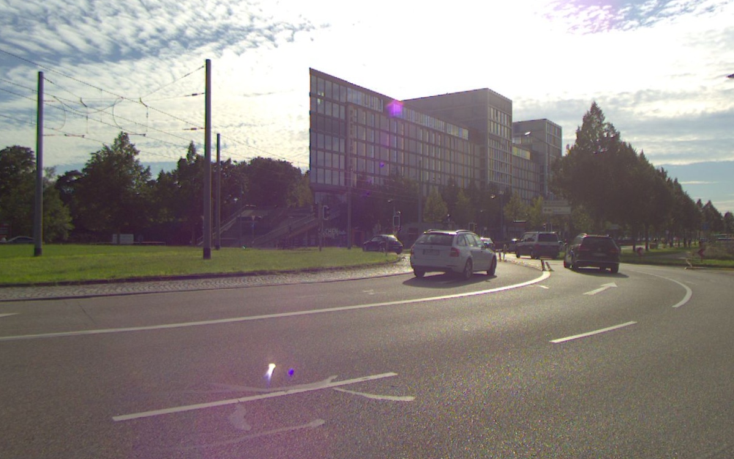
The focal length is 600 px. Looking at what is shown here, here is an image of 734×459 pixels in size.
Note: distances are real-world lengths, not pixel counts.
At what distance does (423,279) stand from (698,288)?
6918mm

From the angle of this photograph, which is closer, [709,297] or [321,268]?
[709,297]

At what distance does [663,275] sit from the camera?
20.8 meters

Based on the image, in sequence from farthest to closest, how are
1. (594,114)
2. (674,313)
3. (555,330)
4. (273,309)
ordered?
(594,114) → (674,313) → (273,309) → (555,330)

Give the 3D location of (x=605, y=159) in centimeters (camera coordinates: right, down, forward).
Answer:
(2328, -657, 5946)

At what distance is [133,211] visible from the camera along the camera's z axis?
68333 millimetres

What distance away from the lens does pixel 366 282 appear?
50.9 feet

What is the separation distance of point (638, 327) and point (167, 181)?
67.2 metres

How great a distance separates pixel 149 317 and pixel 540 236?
1528 inches

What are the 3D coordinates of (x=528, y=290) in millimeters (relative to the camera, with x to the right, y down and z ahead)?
(3850, 1381, 14502)

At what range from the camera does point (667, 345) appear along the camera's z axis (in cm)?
788

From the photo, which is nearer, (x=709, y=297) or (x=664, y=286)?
(x=709, y=297)

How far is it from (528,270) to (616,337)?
12.8 meters

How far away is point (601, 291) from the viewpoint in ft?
47.8

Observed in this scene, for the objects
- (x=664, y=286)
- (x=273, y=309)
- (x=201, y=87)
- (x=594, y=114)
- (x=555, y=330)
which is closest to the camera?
(x=555, y=330)

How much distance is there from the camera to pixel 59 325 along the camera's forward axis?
8353 mm

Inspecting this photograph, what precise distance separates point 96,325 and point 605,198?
58.2m

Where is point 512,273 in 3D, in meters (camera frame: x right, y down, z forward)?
(4.66, 1.36, 19.56)

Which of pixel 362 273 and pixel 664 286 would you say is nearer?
pixel 664 286

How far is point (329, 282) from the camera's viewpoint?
15.0 meters

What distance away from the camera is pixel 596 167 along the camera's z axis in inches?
2340

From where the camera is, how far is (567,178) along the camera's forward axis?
59.8 m

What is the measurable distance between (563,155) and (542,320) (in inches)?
2224
